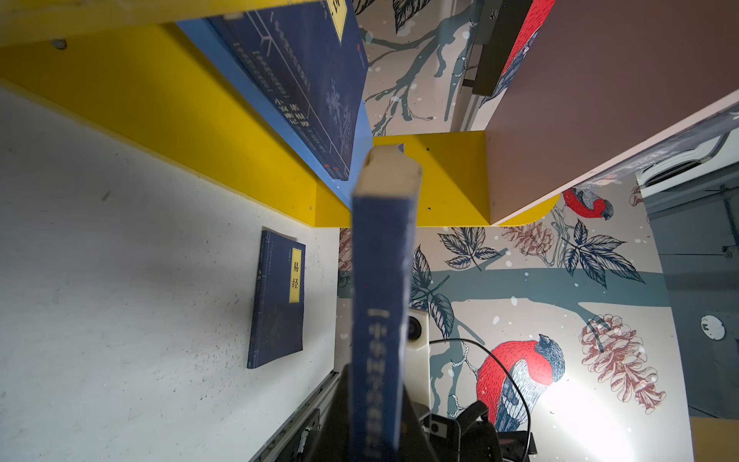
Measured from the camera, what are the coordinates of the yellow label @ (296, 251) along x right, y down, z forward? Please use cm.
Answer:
(-13.6, 4.6, 49.5)
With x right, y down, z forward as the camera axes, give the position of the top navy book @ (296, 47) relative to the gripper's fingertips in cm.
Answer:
(-3.9, -14.4, 5.1)
